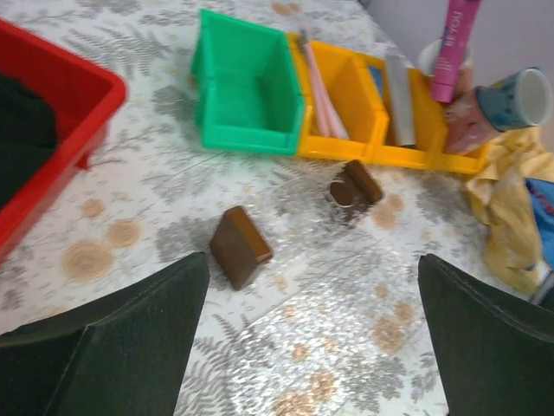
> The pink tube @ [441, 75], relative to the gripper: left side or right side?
That's right.
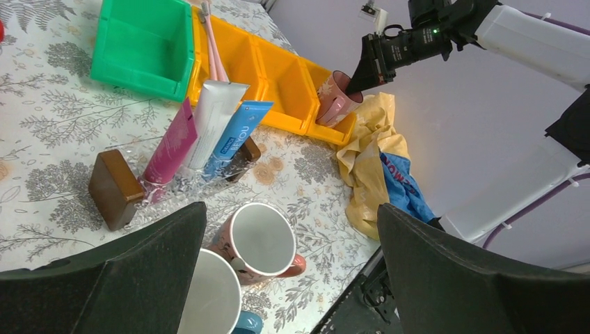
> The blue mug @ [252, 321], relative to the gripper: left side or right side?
That's left.
